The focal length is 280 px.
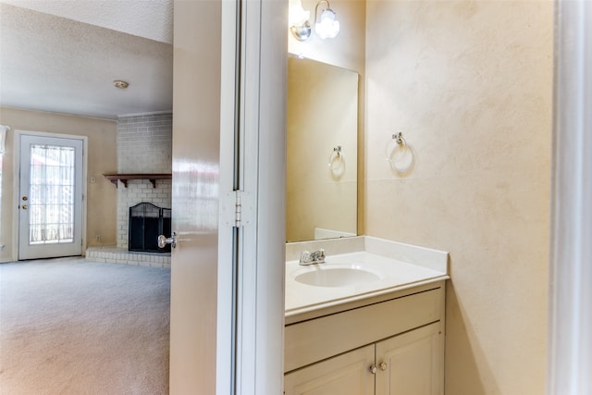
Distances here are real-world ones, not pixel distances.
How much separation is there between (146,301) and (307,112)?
264 centimetres

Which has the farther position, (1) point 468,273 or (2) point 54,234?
(2) point 54,234

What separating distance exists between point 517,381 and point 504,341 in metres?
0.14

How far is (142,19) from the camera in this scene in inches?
60.1

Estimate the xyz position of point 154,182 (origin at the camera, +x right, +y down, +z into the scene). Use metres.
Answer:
(-2.35, -0.25, 4.72)

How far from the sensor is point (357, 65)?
1.81 m

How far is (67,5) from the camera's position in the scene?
1.40 metres

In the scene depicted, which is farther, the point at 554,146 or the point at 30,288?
the point at 30,288

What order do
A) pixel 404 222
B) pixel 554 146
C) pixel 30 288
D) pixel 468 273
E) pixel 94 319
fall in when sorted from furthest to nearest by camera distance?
pixel 30 288, pixel 94 319, pixel 404 222, pixel 468 273, pixel 554 146

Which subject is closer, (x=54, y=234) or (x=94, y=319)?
(x=94, y=319)

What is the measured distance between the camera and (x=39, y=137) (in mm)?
4547

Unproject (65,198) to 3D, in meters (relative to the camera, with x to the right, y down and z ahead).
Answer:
(-3.84, 0.02, 4.74)

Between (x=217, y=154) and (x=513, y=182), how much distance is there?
1160 mm

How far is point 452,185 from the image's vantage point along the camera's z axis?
4.45 feet

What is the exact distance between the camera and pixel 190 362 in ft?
3.20

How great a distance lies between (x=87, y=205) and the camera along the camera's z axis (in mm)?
4879

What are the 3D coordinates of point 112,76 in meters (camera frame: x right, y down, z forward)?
(-2.09, -1.38, 3.25)

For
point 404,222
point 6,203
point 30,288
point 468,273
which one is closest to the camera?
point 468,273

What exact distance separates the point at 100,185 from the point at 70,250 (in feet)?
3.86

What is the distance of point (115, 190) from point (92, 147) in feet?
2.65

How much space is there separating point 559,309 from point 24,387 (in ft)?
8.40

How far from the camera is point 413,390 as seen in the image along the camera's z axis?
50.0 inches

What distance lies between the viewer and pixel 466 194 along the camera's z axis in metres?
1.30
